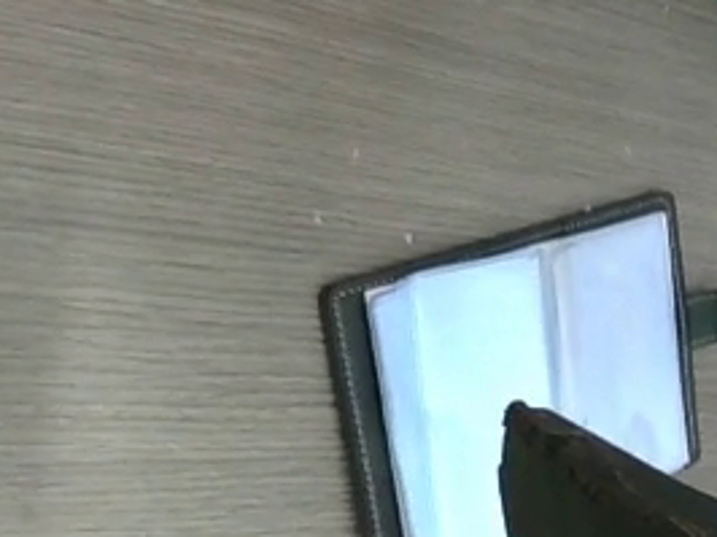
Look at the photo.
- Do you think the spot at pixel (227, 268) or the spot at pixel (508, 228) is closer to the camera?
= spot at pixel (227, 268)
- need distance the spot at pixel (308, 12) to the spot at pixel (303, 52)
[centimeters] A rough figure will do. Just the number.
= 1
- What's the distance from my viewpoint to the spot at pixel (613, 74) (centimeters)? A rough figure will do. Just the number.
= 38
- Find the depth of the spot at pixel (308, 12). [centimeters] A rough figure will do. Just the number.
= 30
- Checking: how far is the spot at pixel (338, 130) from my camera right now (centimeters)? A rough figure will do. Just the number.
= 31
